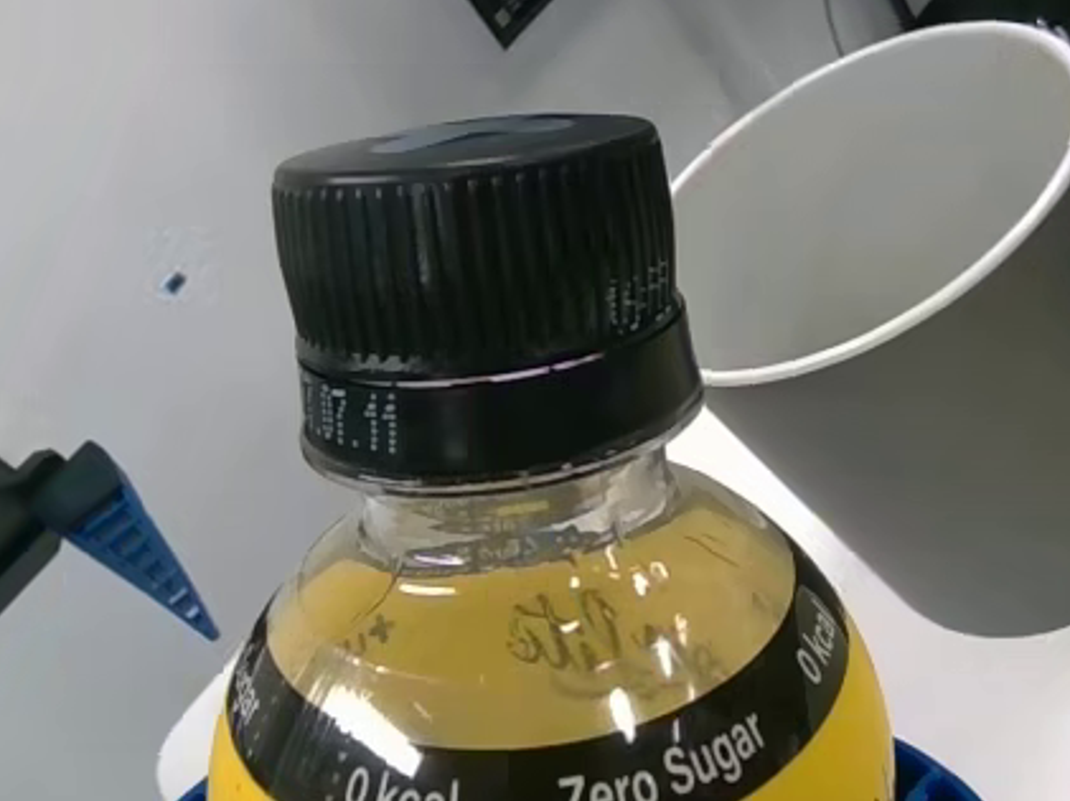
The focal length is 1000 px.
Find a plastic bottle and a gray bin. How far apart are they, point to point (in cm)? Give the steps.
Plastic bottle: at (565, 771), depth ≈ 8.2 cm
Gray bin: at (972, 364), depth ≈ 34.7 cm
Offset across the image ≈ 14.4 cm
Depth offset = 34.7 - 8.2 = 26.5 cm
Distance = sqrt(offset across the image^2 + depth offset^2) = sqrt(14.4^2 + 26.5^2) = 30.2 cm
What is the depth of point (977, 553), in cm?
43.0
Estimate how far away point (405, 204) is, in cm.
8.2
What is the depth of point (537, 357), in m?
0.085
